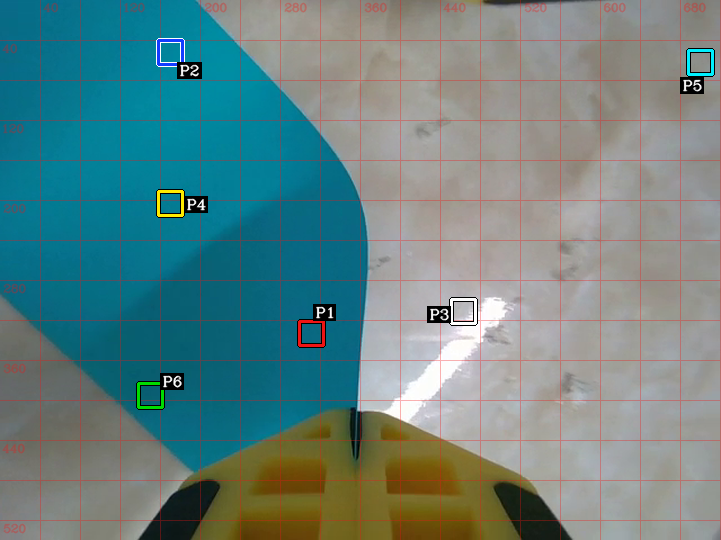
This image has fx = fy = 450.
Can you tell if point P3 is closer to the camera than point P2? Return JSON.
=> {"answer": false}
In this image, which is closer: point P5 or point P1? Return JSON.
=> {"answer": "point P1"}
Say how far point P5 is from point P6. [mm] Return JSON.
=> {"answer_mm": 253}
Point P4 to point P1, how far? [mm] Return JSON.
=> {"answer_mm": 58}
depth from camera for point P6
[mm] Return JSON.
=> {"answer_mm": 130}
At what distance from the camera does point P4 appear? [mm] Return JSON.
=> {"answer_mm": 130}
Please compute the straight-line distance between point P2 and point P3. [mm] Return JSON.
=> {"answer_mm": 126}
